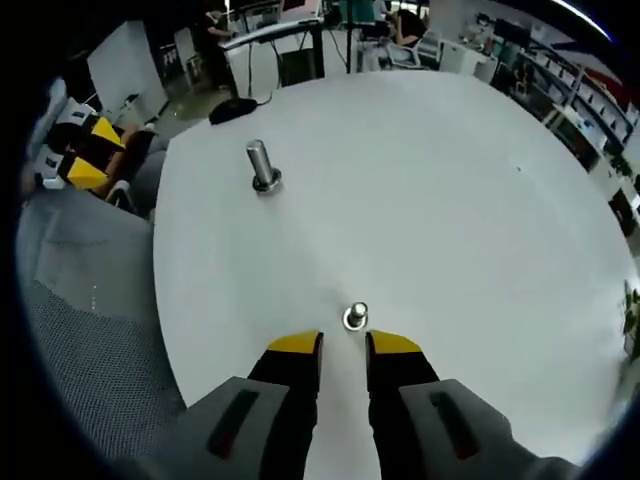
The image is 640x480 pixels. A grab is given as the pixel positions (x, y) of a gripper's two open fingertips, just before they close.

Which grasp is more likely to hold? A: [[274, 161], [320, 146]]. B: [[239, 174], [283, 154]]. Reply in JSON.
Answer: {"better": "B", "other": "finger_hits_object"}

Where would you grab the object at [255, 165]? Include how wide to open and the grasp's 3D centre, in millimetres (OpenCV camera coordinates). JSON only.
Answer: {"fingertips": [[241, 166], [283, 165]], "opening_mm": 52, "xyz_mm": [-81, -79, 210]}

